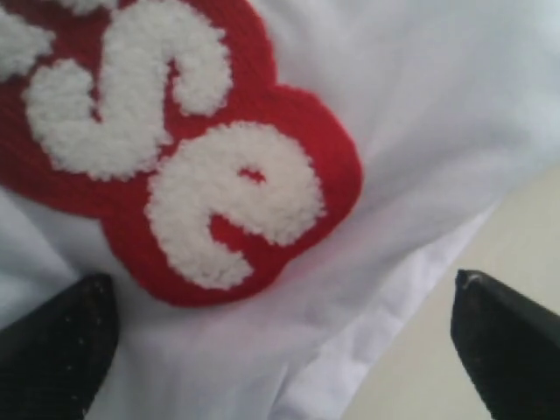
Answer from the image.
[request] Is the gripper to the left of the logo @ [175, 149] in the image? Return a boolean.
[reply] False
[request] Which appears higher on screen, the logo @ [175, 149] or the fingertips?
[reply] The logo @ [175, 149].
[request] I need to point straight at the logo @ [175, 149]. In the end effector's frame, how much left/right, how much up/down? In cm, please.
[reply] Left 2.8 cm, up 4.3 cm.
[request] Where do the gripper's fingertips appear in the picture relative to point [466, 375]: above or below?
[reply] Above.
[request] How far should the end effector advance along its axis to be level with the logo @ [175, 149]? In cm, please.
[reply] Approximately 0.6 cm.
